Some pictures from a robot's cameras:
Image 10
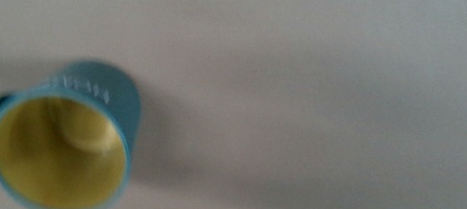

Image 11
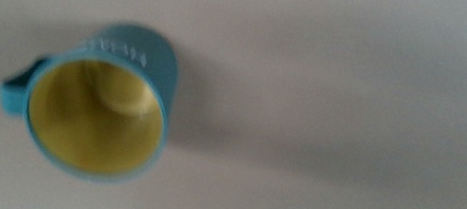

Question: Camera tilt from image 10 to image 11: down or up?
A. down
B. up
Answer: A

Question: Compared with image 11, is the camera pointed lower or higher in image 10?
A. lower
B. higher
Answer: B

